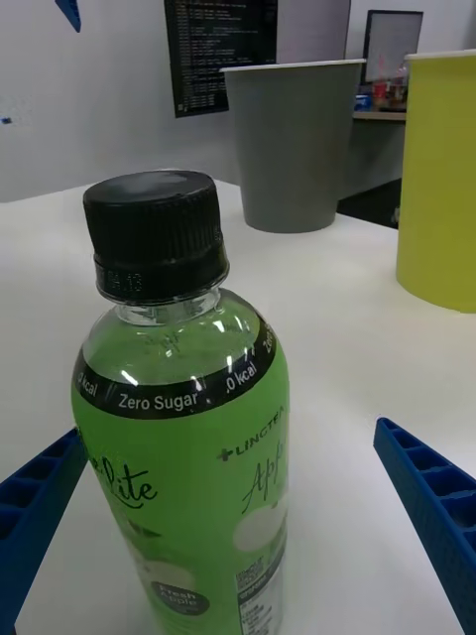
Distance from camera to the surface at column 321, row 20: does it exceed 5m? (Y/N)
N
Along the viewing direction, how far away is the surface at column 308, row 8 (m)? Answer in a sentence.
Relative to the camera, the surface at column 308, row 8 sits at a depth of 1.8m.
How far back from the lens is the surface at column 34, row 170 (m)? Answer in a sentence.
The range from the camera to the surface at column 34, row 170 is 1.6m.
depth check: the surface at column 216, row 59 beyond the surface at column 382, row 323? (Y/N)
Y
Quick sanity check: the surface at column 86, row 253 more than 1m out from the camera? (Y/N)
N
Range to the surface at column 399, row 555 (m)? Answer in a sentence.
Looking through the camera, the surface at column 399, row 555 is about 0.2m away.
